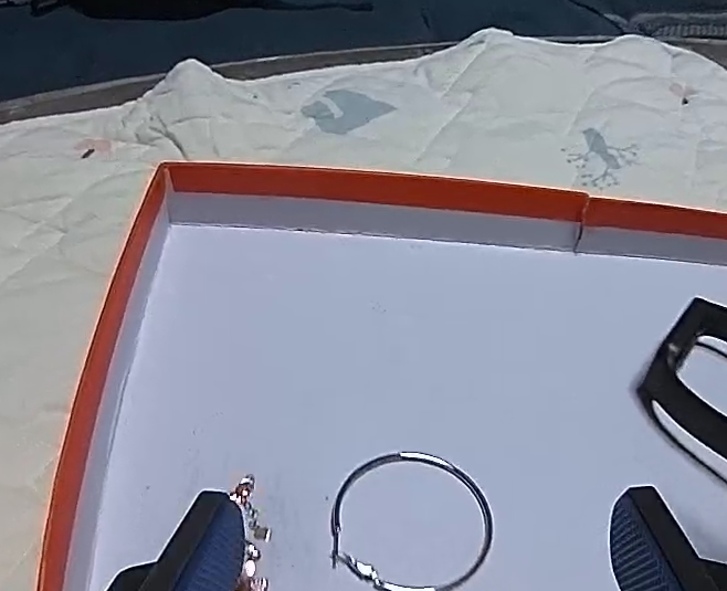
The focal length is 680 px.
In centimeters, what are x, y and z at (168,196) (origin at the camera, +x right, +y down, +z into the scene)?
(-8.2, -4.2, 27.5)

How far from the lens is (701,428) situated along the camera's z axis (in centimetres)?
21.7

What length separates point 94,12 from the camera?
1.287 meters

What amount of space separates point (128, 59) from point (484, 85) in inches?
36.89

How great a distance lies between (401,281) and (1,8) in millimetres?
1487

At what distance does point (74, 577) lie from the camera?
6.52 inches

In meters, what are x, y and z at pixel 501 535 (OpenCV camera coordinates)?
(0.042, 0.074, 0.199)

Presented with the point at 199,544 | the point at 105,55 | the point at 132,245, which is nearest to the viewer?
the point at 199,544

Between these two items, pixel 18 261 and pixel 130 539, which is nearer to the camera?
pixel 130 539

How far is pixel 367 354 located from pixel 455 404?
0.037 metres

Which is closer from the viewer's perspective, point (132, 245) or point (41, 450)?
point (41, 450)

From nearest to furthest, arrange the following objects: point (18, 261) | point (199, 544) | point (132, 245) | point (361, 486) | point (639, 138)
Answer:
point (199, 544) < point (361, 486) < point (132, 245) < point (18, 261) < point (639, 138)

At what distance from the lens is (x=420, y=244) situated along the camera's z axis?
11.44 inches

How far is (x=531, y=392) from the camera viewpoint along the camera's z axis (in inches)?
9.44

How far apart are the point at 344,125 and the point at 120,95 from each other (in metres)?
0.150

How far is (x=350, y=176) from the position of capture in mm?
276

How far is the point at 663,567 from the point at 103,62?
1242 mm

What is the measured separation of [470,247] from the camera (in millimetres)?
293

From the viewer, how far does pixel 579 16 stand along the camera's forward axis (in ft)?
4.928

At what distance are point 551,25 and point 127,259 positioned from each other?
142.9cm

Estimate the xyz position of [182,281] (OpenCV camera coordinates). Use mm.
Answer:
(-72, -6, 263)

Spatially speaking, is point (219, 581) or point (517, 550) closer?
point (219, 581)

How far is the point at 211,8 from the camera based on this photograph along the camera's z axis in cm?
129.2
